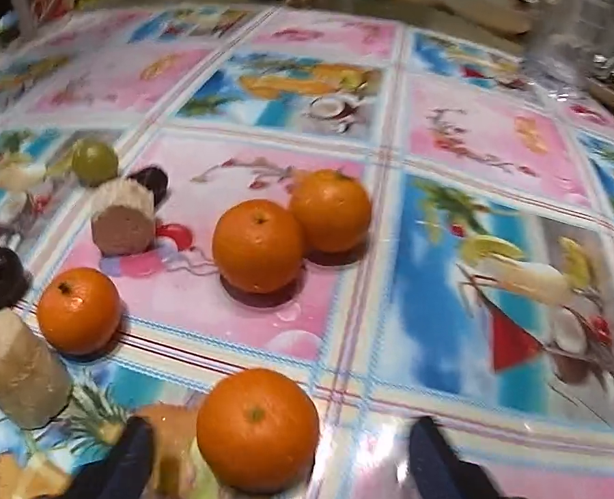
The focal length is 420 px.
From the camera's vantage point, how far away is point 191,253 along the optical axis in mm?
182

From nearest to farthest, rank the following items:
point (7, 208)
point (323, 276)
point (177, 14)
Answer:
point (323, 276) → point (7, 208) → point (177, 14)

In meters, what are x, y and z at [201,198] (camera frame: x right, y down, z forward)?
(-0.052, -0.026, 0.205)

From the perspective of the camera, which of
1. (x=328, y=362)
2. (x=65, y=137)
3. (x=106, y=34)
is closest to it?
(x=328, y=362)

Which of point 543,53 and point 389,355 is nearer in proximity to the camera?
point 389,355

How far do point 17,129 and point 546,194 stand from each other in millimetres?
376

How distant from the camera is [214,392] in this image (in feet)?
0.370

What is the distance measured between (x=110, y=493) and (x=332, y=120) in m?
0.240

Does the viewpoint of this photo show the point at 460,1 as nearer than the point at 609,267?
No

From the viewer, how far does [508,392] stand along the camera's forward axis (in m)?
0.144

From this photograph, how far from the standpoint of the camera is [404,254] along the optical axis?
0.187 m

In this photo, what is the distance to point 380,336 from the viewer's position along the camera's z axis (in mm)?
158

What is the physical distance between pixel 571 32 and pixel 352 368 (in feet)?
1.307

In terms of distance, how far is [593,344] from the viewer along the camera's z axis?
6.31 inches

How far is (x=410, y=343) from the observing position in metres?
0.157

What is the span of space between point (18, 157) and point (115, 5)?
0.413 metres

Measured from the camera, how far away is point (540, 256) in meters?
0.195

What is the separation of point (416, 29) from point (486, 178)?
0.283 meters

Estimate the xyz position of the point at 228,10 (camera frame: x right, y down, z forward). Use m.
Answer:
(-0.086, -0.289, 0.436)

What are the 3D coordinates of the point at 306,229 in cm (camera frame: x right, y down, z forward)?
(0.0, -0.8, 16.9)

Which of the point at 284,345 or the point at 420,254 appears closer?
the point at 284,345

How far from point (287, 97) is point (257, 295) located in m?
0.168

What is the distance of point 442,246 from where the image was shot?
0.192 metres
